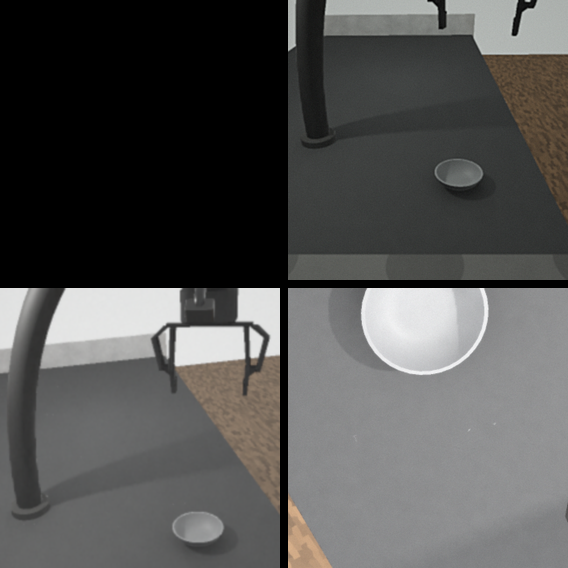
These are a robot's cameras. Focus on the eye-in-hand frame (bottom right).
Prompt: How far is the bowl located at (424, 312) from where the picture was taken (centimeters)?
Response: In this image, the depth of the bowl located at (424, 312) is roughly 47.5 cm.

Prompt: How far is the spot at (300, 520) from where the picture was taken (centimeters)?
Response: In this image, the depth of the spot at (300, 520) is roughly 172.8 cm.

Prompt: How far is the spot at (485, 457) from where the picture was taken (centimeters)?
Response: In this image, the depth of the spot at (485, 457) is roughly 55.4 cm.

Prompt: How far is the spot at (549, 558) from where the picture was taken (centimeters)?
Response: In this image, the depth of the spot at (549, 558) is roughly 62.3 cm.

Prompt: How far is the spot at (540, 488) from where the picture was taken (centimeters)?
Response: In this image, the depth of the spot at (540, 488) is roughly 57.7 cm.

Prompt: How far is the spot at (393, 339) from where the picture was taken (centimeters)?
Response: In this image, the depth of the spot at (393, 339) is roughly 47.7 cm.

